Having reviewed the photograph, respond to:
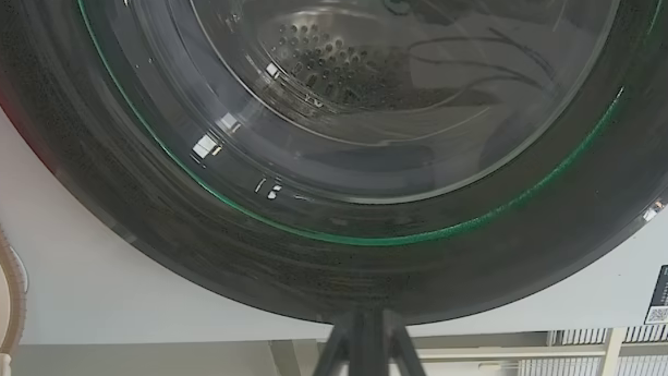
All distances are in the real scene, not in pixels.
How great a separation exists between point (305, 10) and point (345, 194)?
13.7cm

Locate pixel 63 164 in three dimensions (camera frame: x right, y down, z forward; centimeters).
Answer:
(-18.9, -1.6, 38.2)

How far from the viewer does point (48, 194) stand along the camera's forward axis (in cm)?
44.1

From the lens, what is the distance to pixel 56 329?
491mm

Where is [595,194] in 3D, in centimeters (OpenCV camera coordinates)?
(18.3, 0.3, 35.7)

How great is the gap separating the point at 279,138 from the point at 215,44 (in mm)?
82

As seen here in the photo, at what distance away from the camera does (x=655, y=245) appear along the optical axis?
0.376 m

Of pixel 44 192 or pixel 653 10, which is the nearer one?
pixel 653 10

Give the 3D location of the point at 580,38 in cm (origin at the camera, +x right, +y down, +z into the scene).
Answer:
(16.2, -9.8, 34.9)

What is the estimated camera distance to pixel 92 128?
14.95 inches

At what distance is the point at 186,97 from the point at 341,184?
13.2 centimetres

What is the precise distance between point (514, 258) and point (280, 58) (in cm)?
23.2

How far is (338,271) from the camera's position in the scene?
41.2cm

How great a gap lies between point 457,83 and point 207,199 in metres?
0.206

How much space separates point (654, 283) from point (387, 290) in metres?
0.209

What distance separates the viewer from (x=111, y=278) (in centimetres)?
46.0

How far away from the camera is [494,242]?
39.2 cm

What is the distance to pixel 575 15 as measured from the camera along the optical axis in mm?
346

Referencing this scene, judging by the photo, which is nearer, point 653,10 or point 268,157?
point 653,10

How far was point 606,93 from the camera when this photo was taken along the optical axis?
0.345m
